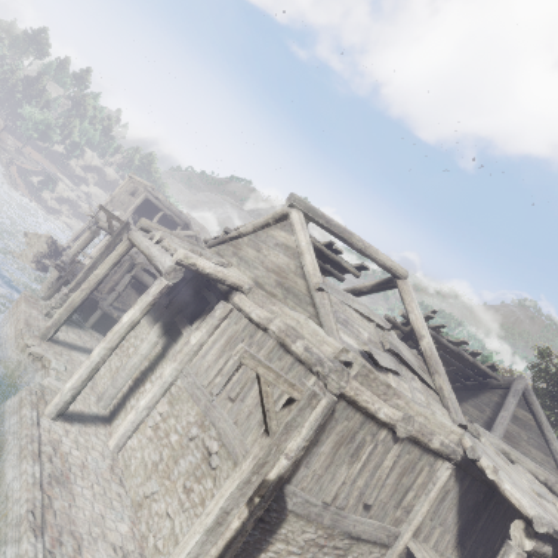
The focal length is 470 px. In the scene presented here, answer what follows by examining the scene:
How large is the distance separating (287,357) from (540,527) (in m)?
6.21

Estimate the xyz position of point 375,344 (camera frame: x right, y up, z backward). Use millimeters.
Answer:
(2292, -1520, -11836)

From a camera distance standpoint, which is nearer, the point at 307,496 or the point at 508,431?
the point at 307,496

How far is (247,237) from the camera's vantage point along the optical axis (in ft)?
49.6

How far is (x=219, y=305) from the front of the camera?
13487 mm

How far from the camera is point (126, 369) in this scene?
14.9m

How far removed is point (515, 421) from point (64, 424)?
17.7 m

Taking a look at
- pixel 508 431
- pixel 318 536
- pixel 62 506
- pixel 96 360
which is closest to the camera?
pixel 62 506

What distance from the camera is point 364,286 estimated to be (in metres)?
17.0

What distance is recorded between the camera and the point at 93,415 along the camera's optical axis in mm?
14029

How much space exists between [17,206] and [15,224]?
1104 centimetres

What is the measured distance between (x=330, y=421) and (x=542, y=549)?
17.9 feet

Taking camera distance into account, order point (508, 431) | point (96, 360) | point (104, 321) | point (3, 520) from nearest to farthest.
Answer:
point (3, 520), point (96, 360), point (508, 431), point (104, 321)

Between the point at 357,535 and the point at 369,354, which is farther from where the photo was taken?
the point at 357,535

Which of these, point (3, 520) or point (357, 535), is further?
point (357, 535)

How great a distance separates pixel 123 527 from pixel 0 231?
3145 centimetres

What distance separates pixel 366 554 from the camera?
39.2 feet

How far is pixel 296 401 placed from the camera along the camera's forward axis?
7031 millimetres

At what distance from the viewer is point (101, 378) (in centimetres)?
1626

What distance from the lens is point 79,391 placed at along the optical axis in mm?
12217

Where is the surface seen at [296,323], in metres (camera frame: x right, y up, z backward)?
(0.39, -1.00, -11.38)

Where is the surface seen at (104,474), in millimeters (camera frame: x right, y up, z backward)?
(-4290, -4707, -11777)

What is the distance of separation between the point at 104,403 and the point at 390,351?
8853 mm
